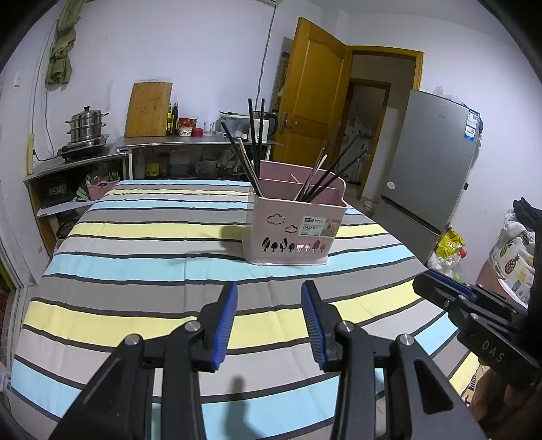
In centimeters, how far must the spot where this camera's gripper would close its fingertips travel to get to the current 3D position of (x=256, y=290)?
14.9

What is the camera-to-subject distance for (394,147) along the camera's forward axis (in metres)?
2.385

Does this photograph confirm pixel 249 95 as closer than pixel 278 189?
No

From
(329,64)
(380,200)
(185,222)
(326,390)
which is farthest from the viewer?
(329,64)

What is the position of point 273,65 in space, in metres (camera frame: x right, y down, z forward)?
(0.052, -1.578, 1.502)

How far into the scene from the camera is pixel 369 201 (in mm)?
2845

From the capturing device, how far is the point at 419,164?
3.062 ft

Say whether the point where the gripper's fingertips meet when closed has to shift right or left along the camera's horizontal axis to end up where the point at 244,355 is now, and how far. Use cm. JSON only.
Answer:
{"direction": "left", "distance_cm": 2.5}

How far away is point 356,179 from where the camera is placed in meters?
3.710

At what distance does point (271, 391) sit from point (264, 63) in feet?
7.010

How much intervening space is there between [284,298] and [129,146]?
1.178 meters

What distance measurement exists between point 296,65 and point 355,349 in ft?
6.173

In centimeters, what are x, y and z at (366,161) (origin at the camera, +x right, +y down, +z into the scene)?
(193.4, -139.1, 361.9)

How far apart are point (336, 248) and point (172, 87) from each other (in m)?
1.632

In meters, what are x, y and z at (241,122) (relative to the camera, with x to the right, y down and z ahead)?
(-0.205, -0.861, 1.454)

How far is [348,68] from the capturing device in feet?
5.044

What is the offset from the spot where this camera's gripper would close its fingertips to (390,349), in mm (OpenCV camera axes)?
(49, 12, -68)

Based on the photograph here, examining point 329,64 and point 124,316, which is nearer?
point 124,316

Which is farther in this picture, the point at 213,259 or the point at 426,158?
the point at 426,158

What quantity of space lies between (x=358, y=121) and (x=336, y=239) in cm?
401.4

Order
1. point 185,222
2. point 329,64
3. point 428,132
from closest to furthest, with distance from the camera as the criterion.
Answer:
point 185,222
point 428,132
point 329,64

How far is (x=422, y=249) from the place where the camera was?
1014 mm

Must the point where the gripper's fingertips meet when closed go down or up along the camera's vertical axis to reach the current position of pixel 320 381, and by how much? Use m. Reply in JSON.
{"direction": "down", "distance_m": 0.121}

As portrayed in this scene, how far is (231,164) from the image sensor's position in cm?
171.1

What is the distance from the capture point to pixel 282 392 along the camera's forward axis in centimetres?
15.9

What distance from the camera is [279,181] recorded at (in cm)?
30.6

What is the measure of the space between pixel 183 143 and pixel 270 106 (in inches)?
43.13
